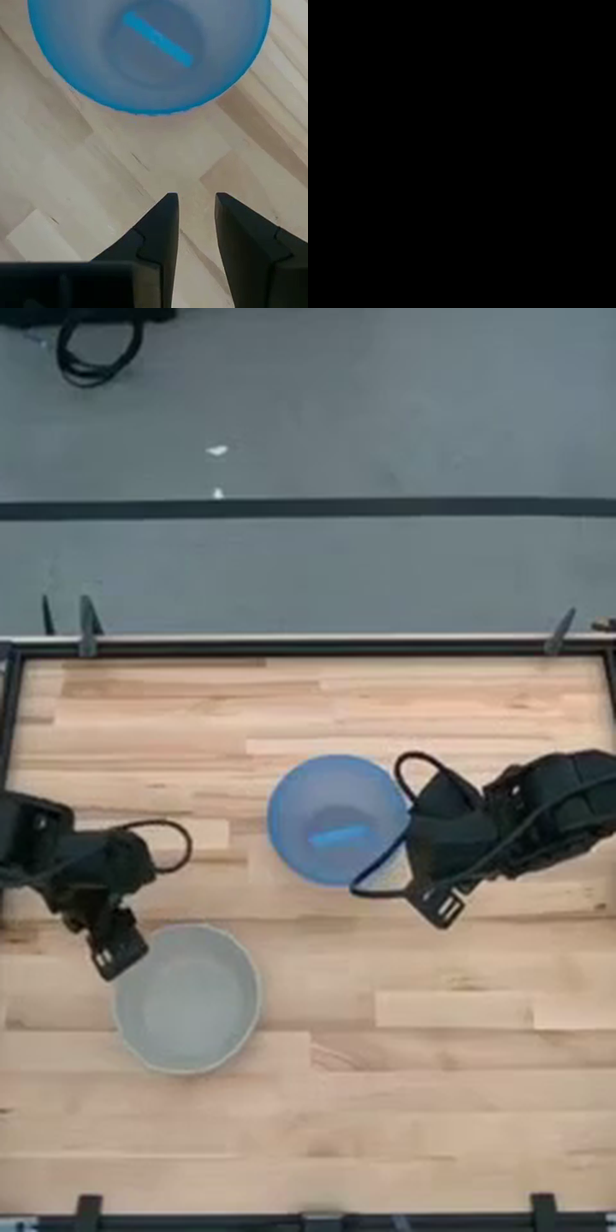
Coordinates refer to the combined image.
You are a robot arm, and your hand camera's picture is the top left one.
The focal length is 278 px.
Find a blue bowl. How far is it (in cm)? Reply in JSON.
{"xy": [151, 51], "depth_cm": 26.1}
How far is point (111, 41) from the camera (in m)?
0.259
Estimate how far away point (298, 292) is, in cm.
5.2
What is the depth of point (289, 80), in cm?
28.3
